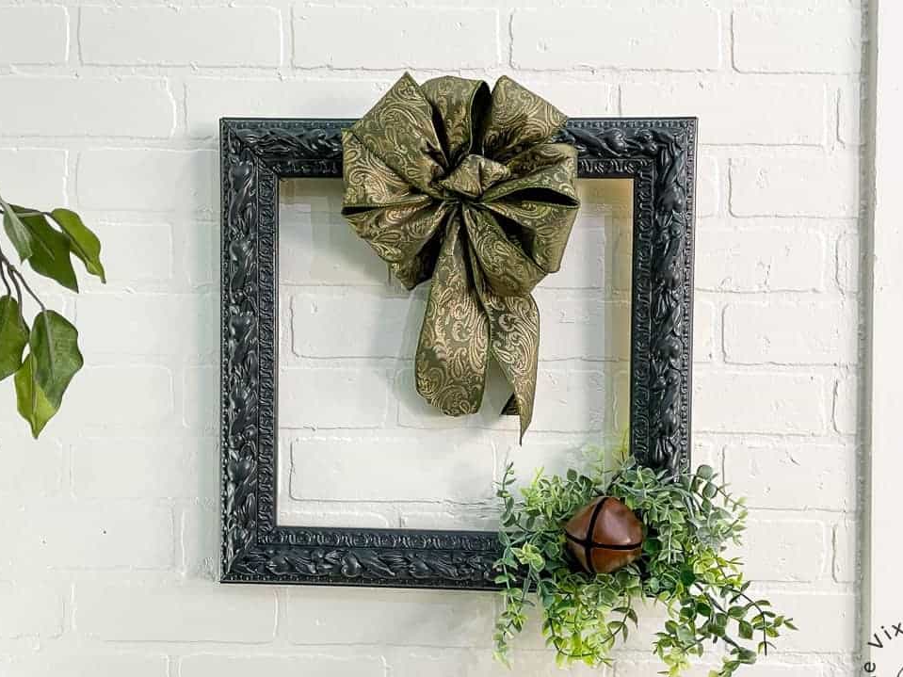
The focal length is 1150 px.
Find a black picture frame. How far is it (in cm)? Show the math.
Pixel: (260, 372)
Opposite edges: (223, 453), (691, 209)
Span in the image = sqrt((691 - 223)^2 + (453 - 209)^2) = 528 px
Physical span ≈ 48.5 cm
Distance from the camera = focal length * physical span / span in the image = 1150 * 48.5 / 528 = 105.6 cm
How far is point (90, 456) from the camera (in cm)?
109.8
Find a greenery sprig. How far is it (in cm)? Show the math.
Pixel: (650, 577)
Opposite edges: (499, 534), (795, 627)
Span in the image = sqrt((795 - 499)^2 + (627 - 534)^2) = 310 px
Physical span ≈ 27.4 cm
Distance from the camera = focal length * physical span / span in the image = 1150 * 27.4 / 310 = 101.6 cm
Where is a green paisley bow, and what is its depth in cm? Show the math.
Pixel: (463, 222)
Opposite edges: (443, 77), (522, 432)
Span in the image = sqrt((522 - 443)^2 + (432 - 77)^2) = 364 px
Physical span ≈ 32.4 cm
Distance from the camera = focal length * physical span / span in the image = 1150 * 32.4 / 364 = 102.4 cm
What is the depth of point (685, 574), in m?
1.00
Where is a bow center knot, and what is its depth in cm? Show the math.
Pixel: (474, 176)
Opposite edges: (439, 185), (507, 169)
Span in the image = sqrt((507 - 439)^2 + (185 - 169)^2) = 70 px
Physical span ≈ 6.2 cm
Distance from the camera = focal length * physical span / span in the image = 1150 * 6.2 / 70 = 101.9 cm
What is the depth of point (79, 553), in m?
1.10
